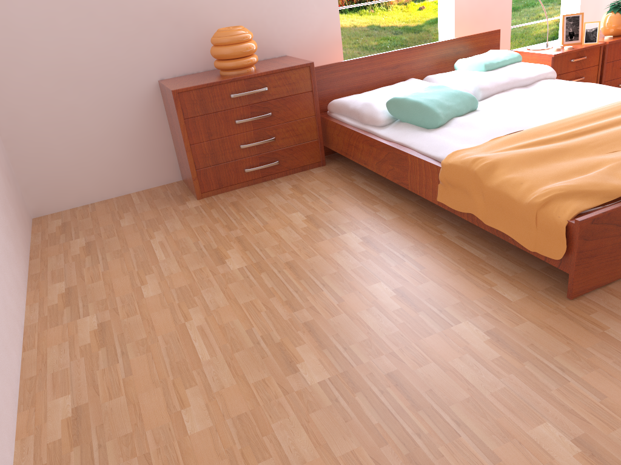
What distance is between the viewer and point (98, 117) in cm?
306

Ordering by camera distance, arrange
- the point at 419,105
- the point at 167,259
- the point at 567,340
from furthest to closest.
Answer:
the point at 419,105
the point at 167,259
the point at 567,340

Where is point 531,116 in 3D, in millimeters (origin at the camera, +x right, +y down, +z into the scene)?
(1086, -571, 2643)

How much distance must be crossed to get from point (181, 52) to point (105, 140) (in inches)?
26.3

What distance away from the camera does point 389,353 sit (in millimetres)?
1672

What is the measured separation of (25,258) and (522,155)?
225cm

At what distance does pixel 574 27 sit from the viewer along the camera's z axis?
3.52 metres

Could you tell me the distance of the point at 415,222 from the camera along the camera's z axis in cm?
246

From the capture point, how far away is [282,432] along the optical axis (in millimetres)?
1442

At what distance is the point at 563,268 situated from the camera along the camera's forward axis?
1792mm

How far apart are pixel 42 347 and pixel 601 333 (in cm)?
188

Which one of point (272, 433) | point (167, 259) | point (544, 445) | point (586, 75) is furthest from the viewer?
point (586, 75)

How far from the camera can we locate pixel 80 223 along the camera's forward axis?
296cm

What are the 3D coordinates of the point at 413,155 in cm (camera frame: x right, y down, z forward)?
(47, -35, 244)

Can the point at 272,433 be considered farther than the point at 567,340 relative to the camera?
No

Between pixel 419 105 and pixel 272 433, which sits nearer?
pixel 272 433

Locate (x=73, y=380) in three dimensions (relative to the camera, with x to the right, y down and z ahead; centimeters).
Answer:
(-77, 48, 175)

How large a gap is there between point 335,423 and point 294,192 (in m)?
1.70

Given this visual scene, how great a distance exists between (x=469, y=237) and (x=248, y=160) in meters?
1.38

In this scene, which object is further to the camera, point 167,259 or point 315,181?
point 315,181

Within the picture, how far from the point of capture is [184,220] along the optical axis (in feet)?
9.24

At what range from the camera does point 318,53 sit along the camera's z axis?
136 inches

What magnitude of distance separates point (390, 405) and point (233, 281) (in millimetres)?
924
